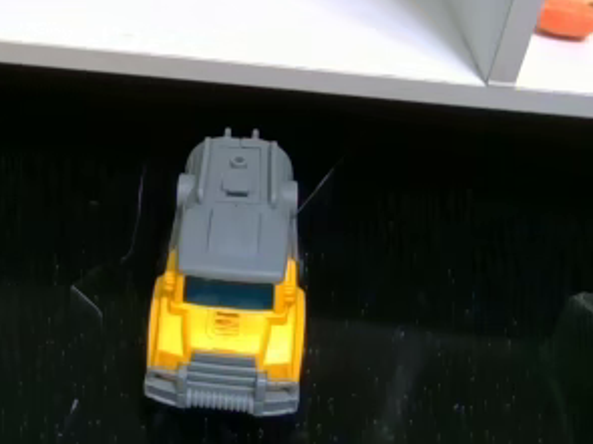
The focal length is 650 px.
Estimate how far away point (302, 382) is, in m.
0.266
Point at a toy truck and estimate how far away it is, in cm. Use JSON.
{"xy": [226, 322], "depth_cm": 23.2}
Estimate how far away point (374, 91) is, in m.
0.298
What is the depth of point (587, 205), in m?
0.366
